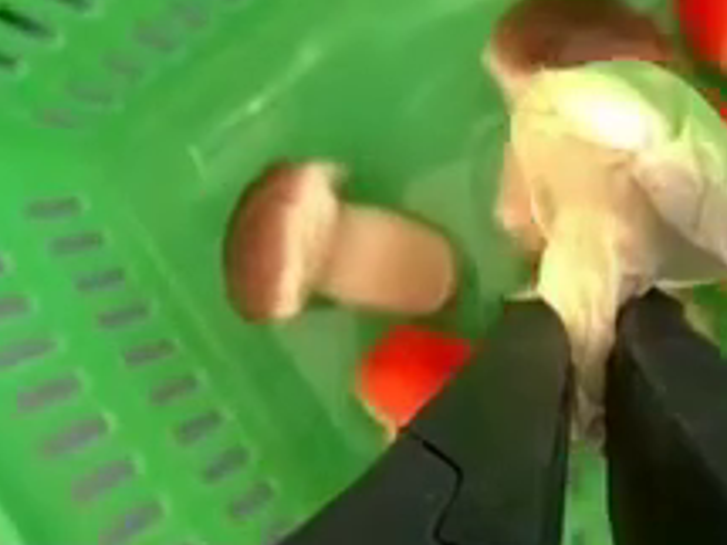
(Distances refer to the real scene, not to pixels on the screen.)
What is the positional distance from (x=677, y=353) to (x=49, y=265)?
111 millimetres

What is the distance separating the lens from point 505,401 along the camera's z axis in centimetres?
8.1

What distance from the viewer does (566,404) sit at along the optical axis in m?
0.089

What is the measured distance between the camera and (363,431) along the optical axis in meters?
0.188

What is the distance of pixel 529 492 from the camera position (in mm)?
69

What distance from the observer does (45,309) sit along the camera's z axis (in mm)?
166

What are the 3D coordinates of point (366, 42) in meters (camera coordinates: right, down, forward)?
(0.001, -0.039, 0.185)

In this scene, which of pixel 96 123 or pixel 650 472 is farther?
pixel 96 123

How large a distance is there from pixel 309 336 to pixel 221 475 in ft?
0.094

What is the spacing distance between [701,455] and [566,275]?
37 millimetres

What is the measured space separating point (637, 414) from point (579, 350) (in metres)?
0.015

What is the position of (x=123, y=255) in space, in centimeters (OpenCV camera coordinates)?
(-3.9, -0.3, 18.7)

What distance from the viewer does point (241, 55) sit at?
0.188m

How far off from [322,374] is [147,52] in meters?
0.061

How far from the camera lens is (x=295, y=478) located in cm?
18.5

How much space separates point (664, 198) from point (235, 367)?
3.88 inches

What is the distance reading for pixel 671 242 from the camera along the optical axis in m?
0.110

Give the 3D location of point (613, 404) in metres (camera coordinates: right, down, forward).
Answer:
(0.020, 0.011, 0.088)

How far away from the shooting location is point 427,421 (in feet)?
0.259
